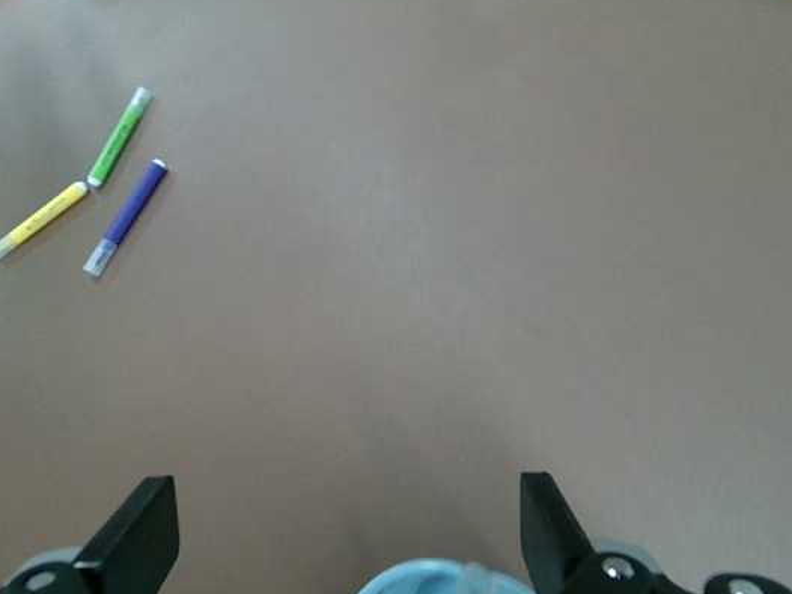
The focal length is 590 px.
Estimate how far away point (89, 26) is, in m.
0.835
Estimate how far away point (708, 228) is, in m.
0.364
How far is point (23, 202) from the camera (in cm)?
67.6
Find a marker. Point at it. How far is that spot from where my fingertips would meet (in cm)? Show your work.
Where the fingertips would meet: at (349, 483), depth ~ 16.4 cm
Marker: at (154, 174), depth ~ 58.9 cm
Ahead = object depth - fingertip depth = 58.9 - 16.4 = 42.5 cm
Right of the fingertips ~ -22.6 cm
Down from the fingertips ~ -15.8 cm
Distance = sqrt(ahead**2 + right**2 + down**2) = sqrt(42.5**2 + (-22.6)**2 + (-15.8)**2) = 50.7 cm
